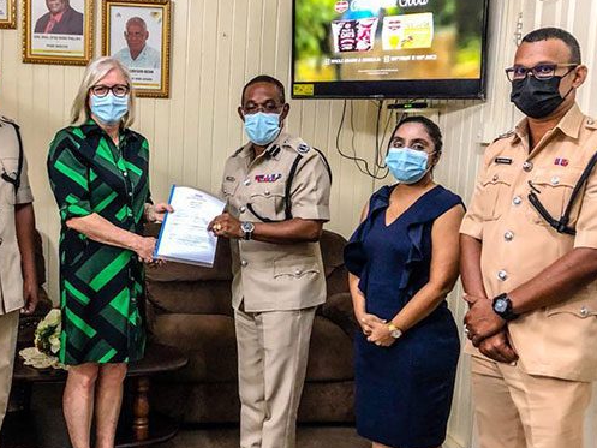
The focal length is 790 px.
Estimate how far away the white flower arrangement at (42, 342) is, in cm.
307.2
